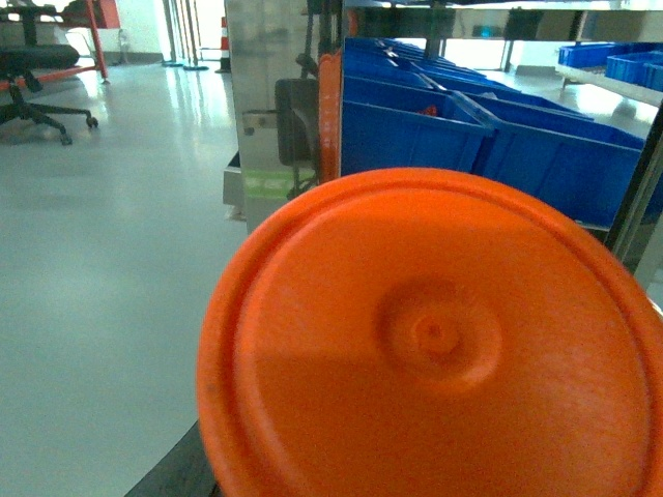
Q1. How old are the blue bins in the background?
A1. Can't tell from the photo

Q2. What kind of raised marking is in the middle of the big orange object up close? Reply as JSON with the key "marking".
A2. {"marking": "concentric circles"}

Q3. Tell me how far into the scene the point at (287, 318) sits, measured from the camera. Give it in cm.
A3. It's 7.6 cm away.

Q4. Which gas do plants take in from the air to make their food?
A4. Carbon dioxide

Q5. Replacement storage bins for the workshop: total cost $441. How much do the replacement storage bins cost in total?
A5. The replacement storage bins cost $441 in total.

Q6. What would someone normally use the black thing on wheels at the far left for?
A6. Sitting on

Q7. Depth of the point at (435, 342) from the viewer in cm?
A7. The point at (435, 342) sits about 7.4 cm away.

Q8. depth of the point at (630, 222)
Give it in cm.
A8. Depth: 77.7 cm.

